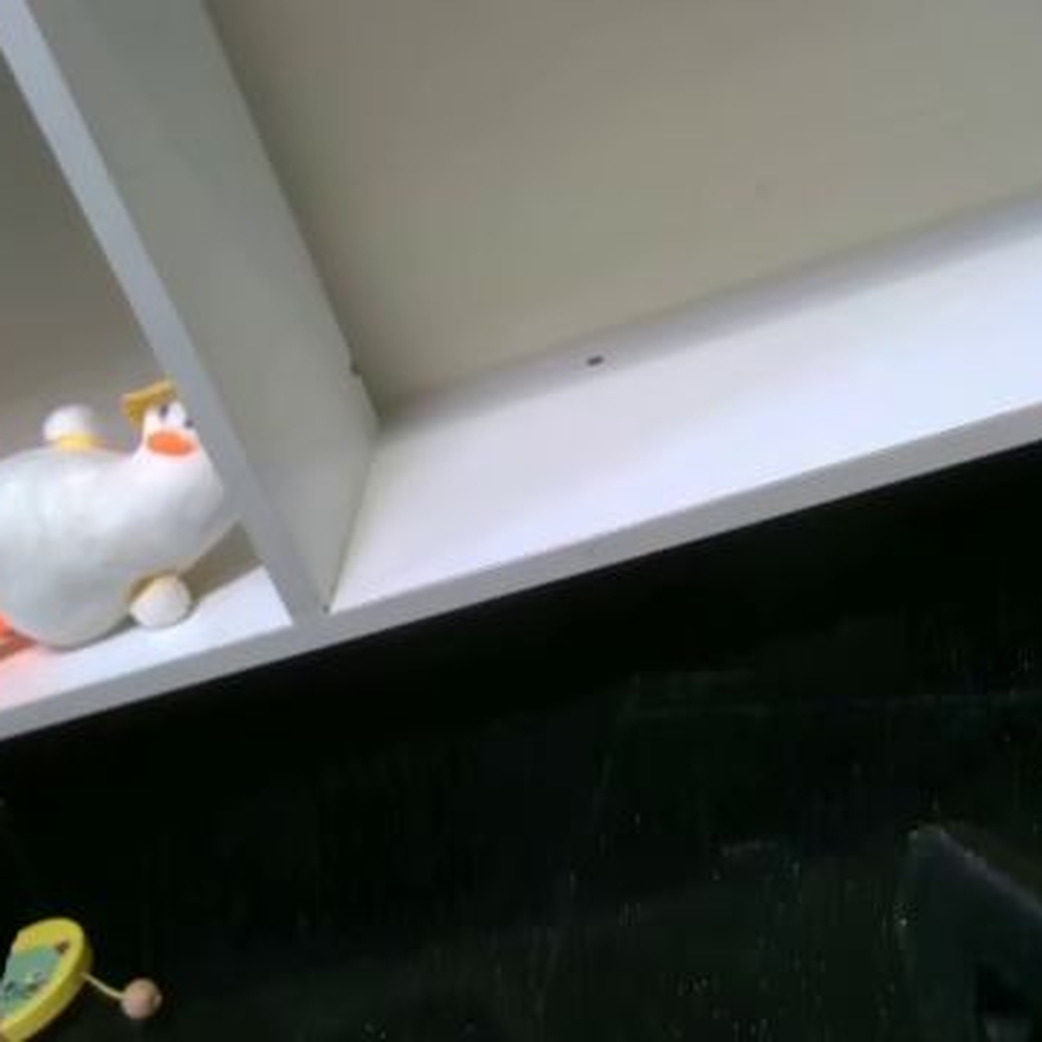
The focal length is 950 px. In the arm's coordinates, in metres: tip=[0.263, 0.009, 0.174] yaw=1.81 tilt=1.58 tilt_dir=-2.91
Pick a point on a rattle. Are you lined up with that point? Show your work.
Rattle: at (41, 979)
Going straight down, the gripper lands: below the picture
Offset right in the picture ~ -0.219 m
Offset up in the picture ~ 0.140 m
Picture right, in the arm's axes = (cos(yaw), sin(yaw)) = (cos(1.81), sin(1.81)) = (-0.237, 0.972)
Picture up, in the arm's axes = (-sin(yaw), cos(yaw)) = (-0.972, -0.237)
Move = offset right * picture right + offset up * picture up = -0.219 * (-0.237, 0.972) + 0.140 * (-0.972, -0.237) = (-0.084, -0.246) m
Goal = tip + move = (0.263, 0.009) + (-0.084, -0.246) = (0.179, -0.237) m
Distance to move = sqrt((-0.084)**2 + (-0.246)**2) = 0.260 m
Lined up (within 0.02 m)? 0.260 >= 0.02, so no
